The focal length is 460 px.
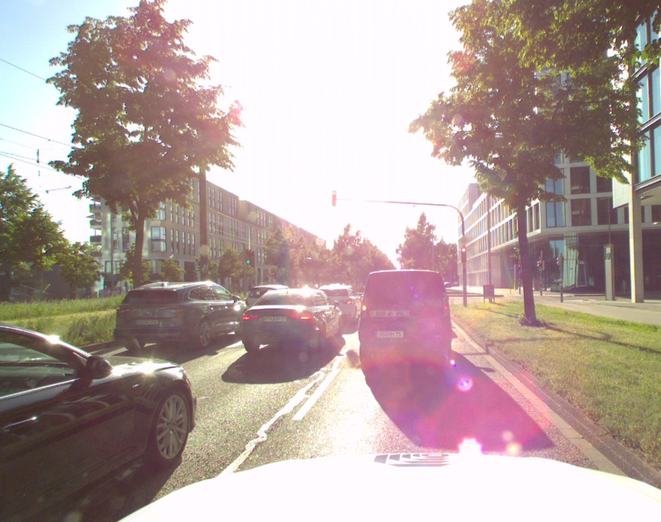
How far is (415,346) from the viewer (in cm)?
805

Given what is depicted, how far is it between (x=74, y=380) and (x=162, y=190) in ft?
41.5

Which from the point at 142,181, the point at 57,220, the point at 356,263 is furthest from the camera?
the point at 356,263

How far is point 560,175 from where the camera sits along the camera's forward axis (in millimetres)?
13344

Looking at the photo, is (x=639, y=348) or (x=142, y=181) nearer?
(x=639, y=348)

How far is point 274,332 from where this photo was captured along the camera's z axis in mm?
9834

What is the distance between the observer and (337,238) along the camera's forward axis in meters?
71.5

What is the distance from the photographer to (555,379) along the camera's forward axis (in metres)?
5.92

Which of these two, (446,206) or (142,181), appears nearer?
(142,181)

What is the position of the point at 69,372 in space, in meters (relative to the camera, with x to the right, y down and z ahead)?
(-1.56, 0.69, 3.11)

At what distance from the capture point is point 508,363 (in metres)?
7.51

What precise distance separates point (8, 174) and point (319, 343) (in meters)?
39.2

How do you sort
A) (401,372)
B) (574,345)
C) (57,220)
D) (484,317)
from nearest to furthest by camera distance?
(401,372), (574,345), (484,317), (57,220)

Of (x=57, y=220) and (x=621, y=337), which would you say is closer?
(x=621, y=337)

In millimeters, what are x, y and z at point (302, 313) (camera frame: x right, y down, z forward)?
(-511, 1113, 9917)

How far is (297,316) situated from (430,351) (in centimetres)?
307

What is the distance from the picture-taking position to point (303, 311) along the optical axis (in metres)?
9.95

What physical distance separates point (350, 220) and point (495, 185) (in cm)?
5710

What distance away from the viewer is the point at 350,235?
229 feet

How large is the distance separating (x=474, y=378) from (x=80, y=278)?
48.5m

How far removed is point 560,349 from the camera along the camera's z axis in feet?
27.3

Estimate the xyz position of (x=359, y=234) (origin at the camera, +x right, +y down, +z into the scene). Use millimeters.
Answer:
(4869, -3923, 70051)

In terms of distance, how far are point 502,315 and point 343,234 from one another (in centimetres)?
5454
